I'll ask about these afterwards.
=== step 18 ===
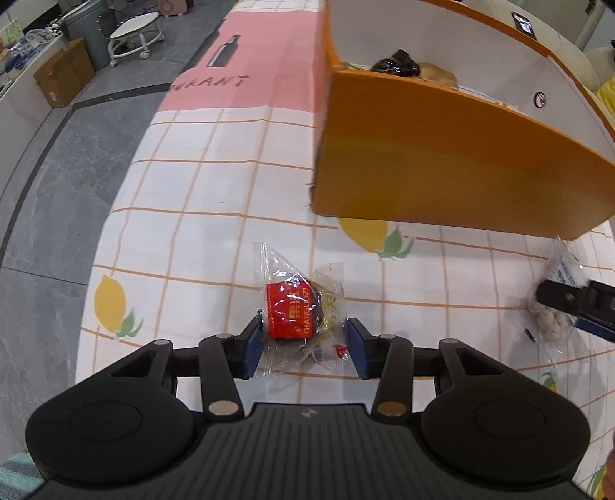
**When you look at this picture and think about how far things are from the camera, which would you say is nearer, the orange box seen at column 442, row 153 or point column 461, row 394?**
point column 461, row 394

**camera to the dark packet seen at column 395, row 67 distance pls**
21 centimeters

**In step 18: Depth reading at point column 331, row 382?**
16 centimeters

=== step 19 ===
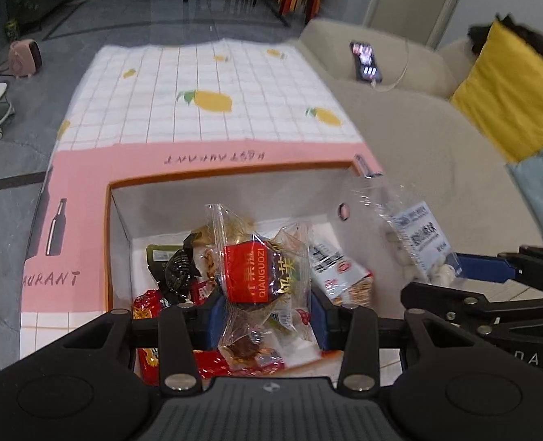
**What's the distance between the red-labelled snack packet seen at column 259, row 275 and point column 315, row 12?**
273 centimeters

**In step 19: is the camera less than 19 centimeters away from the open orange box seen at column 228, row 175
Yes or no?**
no

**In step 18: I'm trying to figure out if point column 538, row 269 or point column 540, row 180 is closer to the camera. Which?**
point column 540, row 180

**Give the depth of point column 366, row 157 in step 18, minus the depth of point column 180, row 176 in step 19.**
-17 centimeters

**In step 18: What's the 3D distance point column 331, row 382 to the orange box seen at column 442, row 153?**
14 centimeters

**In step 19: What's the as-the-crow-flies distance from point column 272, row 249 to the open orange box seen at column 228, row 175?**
20 centimeters

